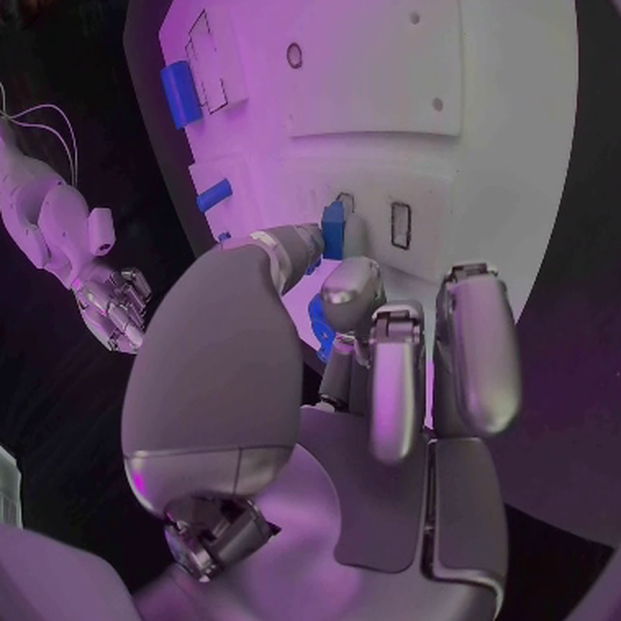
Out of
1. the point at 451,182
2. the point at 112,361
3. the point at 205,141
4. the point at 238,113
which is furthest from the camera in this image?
the point at 112,361

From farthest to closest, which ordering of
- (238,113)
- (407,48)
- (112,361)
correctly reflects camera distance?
(112,361), (238,113), (407,48)

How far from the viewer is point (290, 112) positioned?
117mm

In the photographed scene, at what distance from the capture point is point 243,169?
0.18 meters

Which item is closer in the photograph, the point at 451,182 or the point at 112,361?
the point at 451,182

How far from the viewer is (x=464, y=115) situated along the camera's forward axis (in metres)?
0.07

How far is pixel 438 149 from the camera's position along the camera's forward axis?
3.25 inches

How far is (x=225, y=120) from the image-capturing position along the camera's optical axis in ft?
0.56

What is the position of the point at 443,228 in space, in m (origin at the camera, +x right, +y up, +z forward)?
(0.067, 0.032, 0.098)

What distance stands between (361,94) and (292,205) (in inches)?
3.74

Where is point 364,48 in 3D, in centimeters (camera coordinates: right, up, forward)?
(2.5, 9.3, 7.0)

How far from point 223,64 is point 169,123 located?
0.771 ft

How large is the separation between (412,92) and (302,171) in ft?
0.29

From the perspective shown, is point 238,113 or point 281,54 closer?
point 281,54

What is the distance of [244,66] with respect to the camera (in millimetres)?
121

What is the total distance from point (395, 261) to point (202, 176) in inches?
9.54

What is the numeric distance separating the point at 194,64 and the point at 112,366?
117.1cm

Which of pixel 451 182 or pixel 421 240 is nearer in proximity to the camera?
pixel 451 182

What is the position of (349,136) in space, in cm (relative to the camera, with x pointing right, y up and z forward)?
(2.2, 7.8, 10.9)

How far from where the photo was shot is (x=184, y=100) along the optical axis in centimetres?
16.1

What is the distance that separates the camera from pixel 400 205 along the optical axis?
0.11m

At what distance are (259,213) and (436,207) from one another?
0.554 ft

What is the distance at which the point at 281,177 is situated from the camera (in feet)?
0.54
